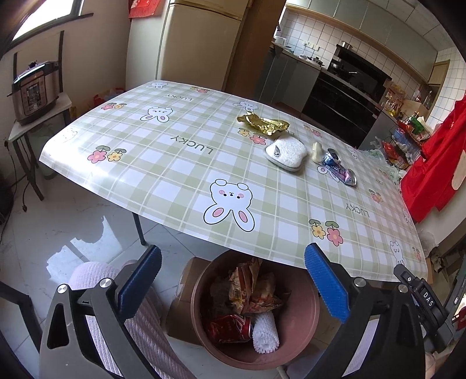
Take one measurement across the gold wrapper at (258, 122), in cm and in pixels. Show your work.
Actual size ~ 13.4 cm
Edge pixels: (237, 116), (286, 131)
Size in the image = sqrt((286 - 237)**2 + (131 - 116)**2) = 51 px
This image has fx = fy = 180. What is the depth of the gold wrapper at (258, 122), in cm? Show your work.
Distance from the camera = focal length * actual size / size in the image = 180 * 13.4 / 51 = 47.3 cm
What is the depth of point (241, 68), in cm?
96.5
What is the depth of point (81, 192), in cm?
70.9
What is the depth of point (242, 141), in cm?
40.8
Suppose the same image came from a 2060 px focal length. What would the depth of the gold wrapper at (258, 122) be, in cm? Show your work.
Distance from the camera = focal length * actual size / size in the image = 2060 * 13.4 / 51 = 541.3 cm
